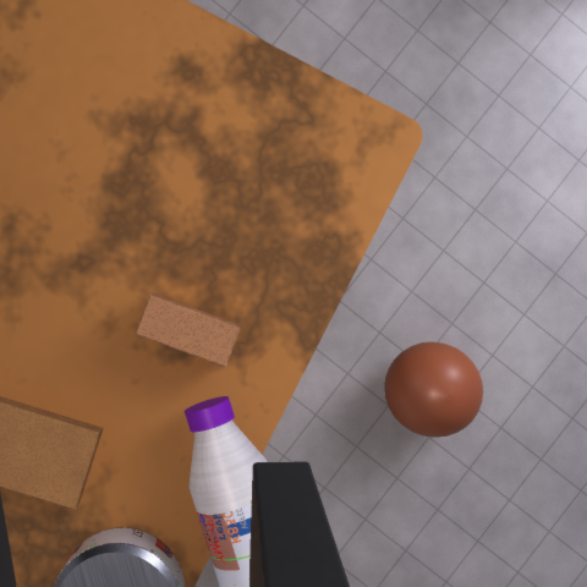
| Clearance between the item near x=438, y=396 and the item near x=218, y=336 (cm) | 10 cm |
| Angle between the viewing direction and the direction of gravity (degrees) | 7° |
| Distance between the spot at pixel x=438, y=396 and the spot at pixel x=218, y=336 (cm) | 14 cm |
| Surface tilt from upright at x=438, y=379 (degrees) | 67° |
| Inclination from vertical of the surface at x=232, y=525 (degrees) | 80° |
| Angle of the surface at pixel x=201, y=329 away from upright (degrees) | 90° |
